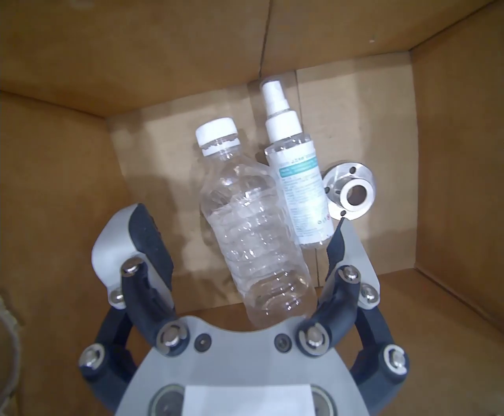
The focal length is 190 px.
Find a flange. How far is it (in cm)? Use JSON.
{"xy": [347, 191], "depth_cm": 16.6}
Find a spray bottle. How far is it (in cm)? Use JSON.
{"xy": [299, 178], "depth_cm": 14.8}
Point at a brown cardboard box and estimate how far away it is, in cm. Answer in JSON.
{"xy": [117, 58], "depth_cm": 9.2}
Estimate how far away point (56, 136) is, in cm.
12.5
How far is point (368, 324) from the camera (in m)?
0.072
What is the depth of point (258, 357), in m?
0.054
